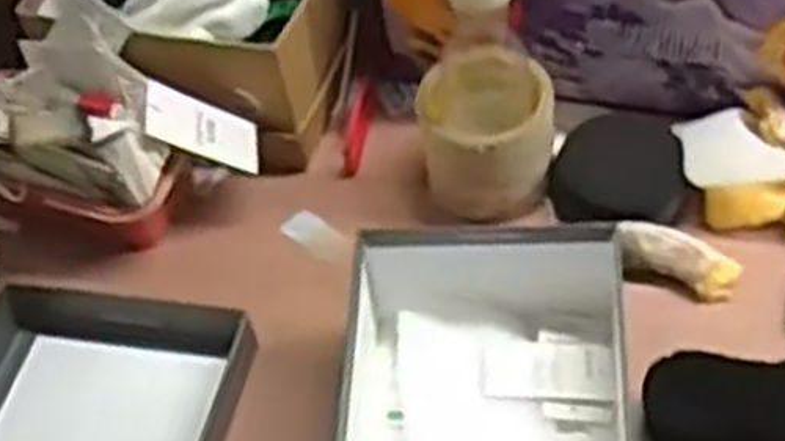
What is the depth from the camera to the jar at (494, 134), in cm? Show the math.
Edge pixels: (485, 46), (485, 222)
Physical size parallel to the image plane ≈ 11.8 cm
Size in the image = 222 - 46 = 176 px
Focal length ≈ 1240 px
Distance from the camera = focal length × physical size / size in the image = 1240 × 11.8 / 176 = 83.1 cm
